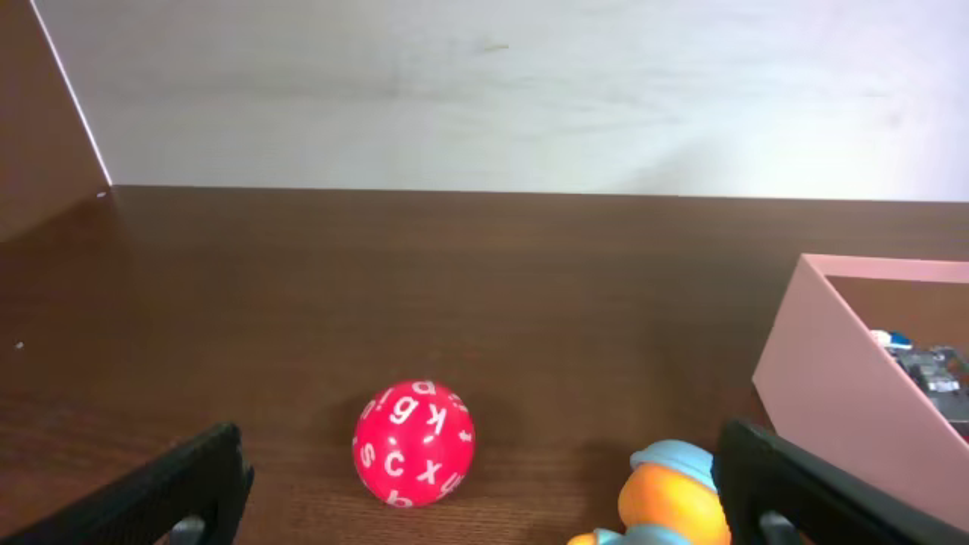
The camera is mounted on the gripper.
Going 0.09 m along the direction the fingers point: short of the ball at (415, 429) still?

yes

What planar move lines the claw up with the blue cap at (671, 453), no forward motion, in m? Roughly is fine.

right 0.09 m; down 0.11 m

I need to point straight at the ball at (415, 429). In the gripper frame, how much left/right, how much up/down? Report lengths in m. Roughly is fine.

left 0.03 m; down 0.10 m

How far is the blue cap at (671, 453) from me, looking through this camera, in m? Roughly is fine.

0.24 m

